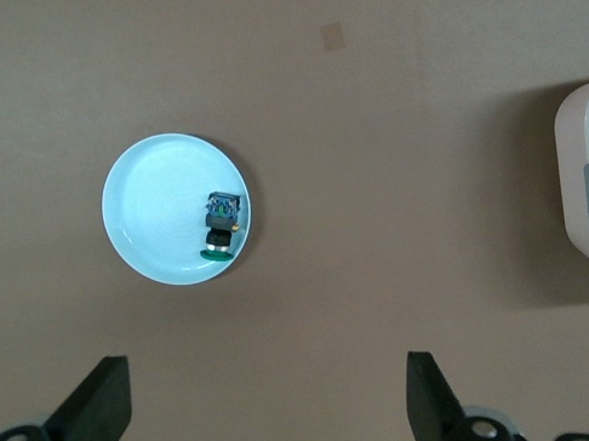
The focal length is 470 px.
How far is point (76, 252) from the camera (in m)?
0.60
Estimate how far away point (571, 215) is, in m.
0.48
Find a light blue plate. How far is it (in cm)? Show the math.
Location: (160, 182)
Edges: (125, 260), (227, 158)
Size in the image = sqrt((227 - 125)^2 + (260 - 158)^2) = 144 px
True size: about 18.1 cm
Depth = focal length * true size / size in the image = 470 * 18.1 / 144 = 59.1 cm
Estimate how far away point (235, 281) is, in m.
0.59
